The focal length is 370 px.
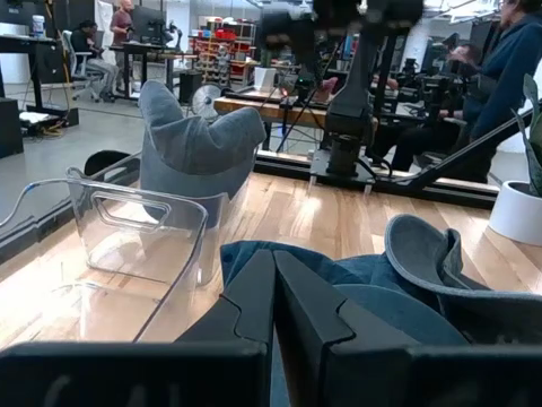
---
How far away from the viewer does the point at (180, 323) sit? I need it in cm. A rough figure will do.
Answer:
33
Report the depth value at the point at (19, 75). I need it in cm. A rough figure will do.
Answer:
399
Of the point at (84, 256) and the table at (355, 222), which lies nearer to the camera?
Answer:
point at (84, 256)
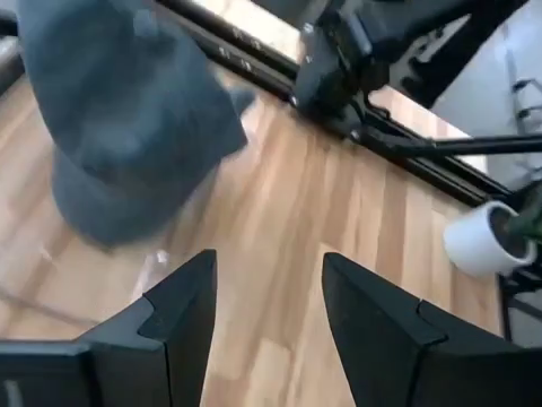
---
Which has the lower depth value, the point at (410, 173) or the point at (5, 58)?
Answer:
point at (5, 58)
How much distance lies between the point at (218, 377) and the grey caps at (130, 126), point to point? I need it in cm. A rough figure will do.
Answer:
25
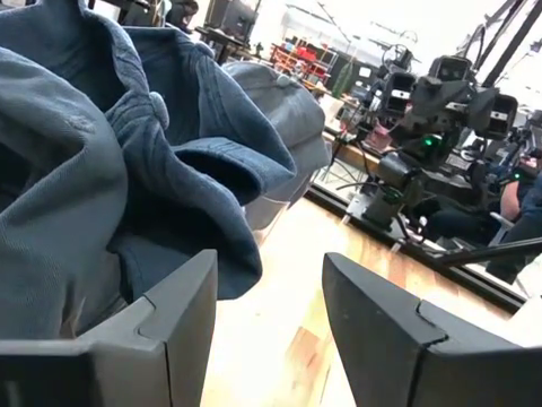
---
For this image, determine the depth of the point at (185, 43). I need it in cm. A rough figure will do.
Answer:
27
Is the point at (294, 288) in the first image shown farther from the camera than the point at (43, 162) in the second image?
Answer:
Nope
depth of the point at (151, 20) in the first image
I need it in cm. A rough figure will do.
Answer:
421
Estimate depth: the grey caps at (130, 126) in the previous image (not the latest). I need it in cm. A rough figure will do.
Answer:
27
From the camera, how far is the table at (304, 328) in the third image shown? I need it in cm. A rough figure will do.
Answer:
38
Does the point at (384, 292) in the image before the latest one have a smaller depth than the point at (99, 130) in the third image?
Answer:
Yep
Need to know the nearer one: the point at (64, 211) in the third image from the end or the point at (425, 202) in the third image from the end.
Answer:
point at (64, 211) in the third image from the end
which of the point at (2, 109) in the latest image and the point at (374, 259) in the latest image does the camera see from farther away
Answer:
point at (374, 259) in the latest image
